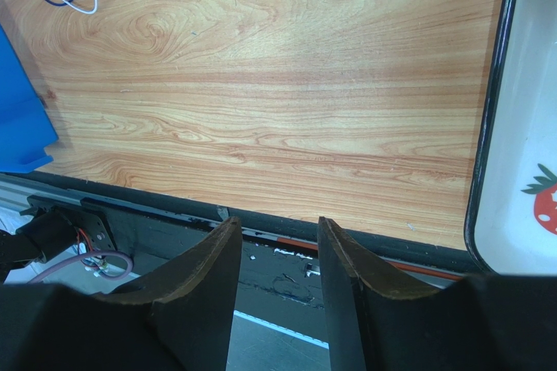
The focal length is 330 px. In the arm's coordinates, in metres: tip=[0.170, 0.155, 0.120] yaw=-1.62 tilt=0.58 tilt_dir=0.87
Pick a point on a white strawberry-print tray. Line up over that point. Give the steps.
White strawberry-print tray: pixel (539, 227)
Where the gripper would land: (352, 135)
Gap right in the picture ≈ 0.122 m
Gap up in the picture ≈ -0.035 m
Picture right, in the arm's axes = (cos(yaw), sin(yaw)) = (cos(-1.62), sin(-1.62)) = (-0.049, -0.999)
Picture up, in the arm's axes = (-sin(yaw), cos(yaw)) = (0.999, -0.049)
Move = gap right × picture right + gap up × picture up = 0.122 × (-0.049, -0.999) + (-0.035) × (0.999, -0.049) = (-0.041, -0.120) m
New position = tip + move = (0.170, 0.155) + (-0.041, -0.120) = (0.129, 0.035) m
Length of the move = √((-0.041)² + (-0.120)²) = 0.127 m
Lined up before the move (within 0.02 m)? 0.127 ≥ 0.02, so no
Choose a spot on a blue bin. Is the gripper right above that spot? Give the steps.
Blue bin: pixel (5, 132)
Where the gripper would land: (352, 135)
Gap right in the picture ≈ -0.375 m
Gap up in the picture ≈ -0.044 m
Picture right, in the arm's axes = (cos(yaw), sin(yaw)) = (cos(-1.62), sin(-1.62)) = (-0.049, -0.999)
Picture up, in the arm's axes = (-sin(yaw), cos(yaw)) = (0.999, -0.049)
Move = gap right × picture right + gap up × picture up = -0.375 × (-0.049, -0.999) + (-0.044) × (0.999, -0.049) = (-0.026, 0.377) m
New position = tip + move = (0.170, 0.155) + (-0.026, 0.377) = (0.144, 0.532) m
Length of the move = √((-0.026)² + 0.377²) = 0.378 m
Lined up (within 0.02 m)? 0.378 ≥ 0.02, so no
